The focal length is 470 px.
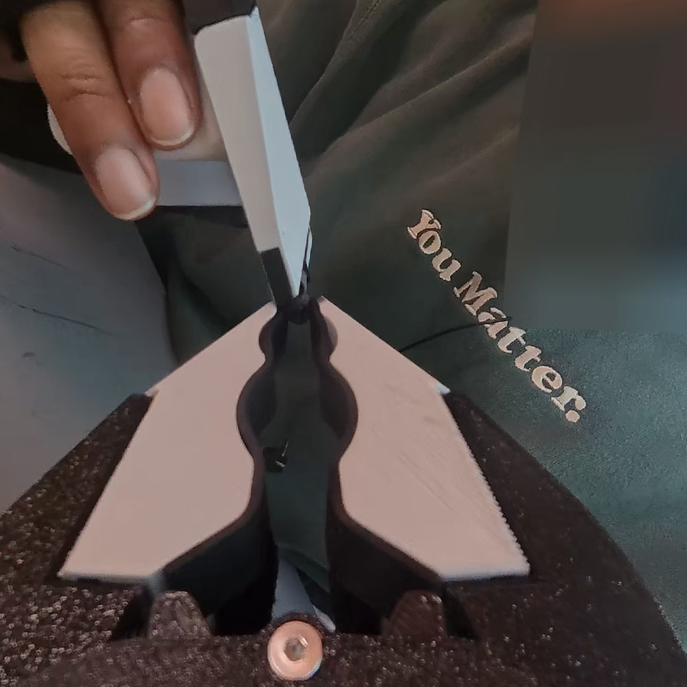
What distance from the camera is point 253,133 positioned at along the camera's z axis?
111 millimetres

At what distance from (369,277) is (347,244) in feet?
0.083

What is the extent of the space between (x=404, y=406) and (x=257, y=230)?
0.059m

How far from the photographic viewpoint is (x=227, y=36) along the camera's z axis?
0.341 ft

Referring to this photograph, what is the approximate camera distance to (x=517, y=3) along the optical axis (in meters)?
0.287

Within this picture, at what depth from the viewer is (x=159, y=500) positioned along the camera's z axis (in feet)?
0.234

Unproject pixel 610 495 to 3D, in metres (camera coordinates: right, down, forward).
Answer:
(0.115, 0.067, 0.215)

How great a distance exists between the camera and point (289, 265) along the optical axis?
0.403ft

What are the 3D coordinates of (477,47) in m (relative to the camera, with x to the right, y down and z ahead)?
(0.077, -0.174, 0.287)

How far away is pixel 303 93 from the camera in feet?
1.096

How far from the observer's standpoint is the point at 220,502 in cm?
7.2

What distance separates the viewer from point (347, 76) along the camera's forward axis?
30.5 centimetres

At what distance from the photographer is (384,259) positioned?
0.835ft

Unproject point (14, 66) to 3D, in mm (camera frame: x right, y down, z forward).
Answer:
(-97, -81, 132)

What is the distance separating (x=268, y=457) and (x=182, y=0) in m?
0.180
